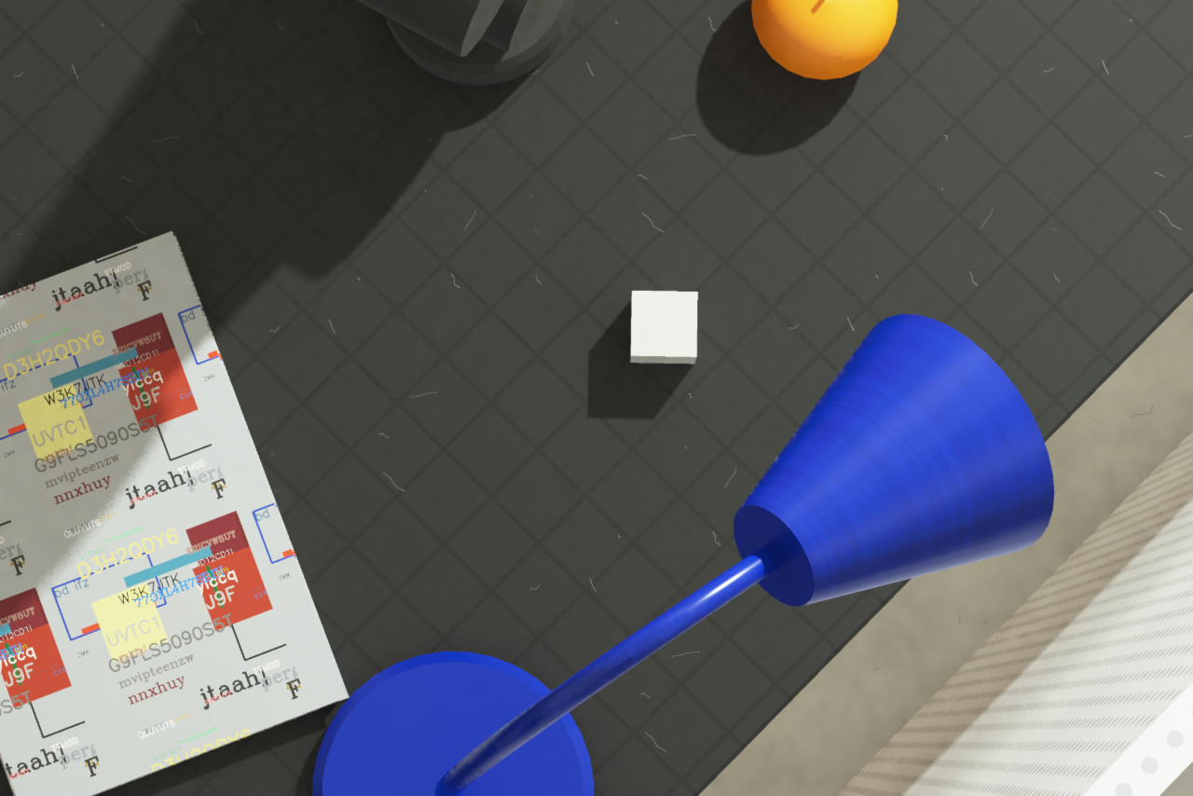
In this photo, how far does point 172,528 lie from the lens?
1.651 m

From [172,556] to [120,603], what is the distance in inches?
1.28

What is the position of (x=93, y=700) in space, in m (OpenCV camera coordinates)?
(-0.234, 0.140, 1.644)

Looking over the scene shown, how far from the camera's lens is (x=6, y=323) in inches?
65.38

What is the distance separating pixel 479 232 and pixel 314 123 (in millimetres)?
95

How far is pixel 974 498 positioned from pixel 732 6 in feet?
1.715

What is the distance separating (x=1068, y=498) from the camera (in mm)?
2434

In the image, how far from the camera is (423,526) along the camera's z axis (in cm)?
166.6

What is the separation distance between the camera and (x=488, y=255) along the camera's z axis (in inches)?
66.07

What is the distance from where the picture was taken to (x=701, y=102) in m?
1.685

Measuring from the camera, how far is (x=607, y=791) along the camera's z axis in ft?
5.425

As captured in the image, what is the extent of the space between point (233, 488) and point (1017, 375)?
1.223ft

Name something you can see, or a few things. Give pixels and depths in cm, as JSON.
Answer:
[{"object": "block", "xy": [664, 327], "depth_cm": 164.4}]

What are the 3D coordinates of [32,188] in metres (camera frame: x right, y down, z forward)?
(-0.268, -0.099, 1.681)

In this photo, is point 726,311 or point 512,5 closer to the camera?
point 512,5

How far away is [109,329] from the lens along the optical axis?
1.660 metres
